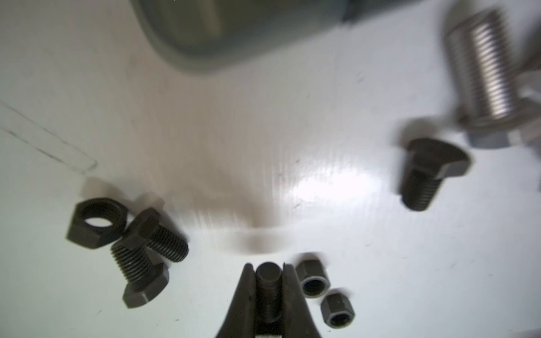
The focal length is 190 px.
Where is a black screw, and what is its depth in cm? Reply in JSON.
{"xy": [438, 161], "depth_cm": 8.0}
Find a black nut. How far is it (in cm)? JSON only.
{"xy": [91, 236], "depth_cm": 8.6}
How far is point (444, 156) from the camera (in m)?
0.081
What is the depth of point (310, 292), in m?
0.122
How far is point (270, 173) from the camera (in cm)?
9.8
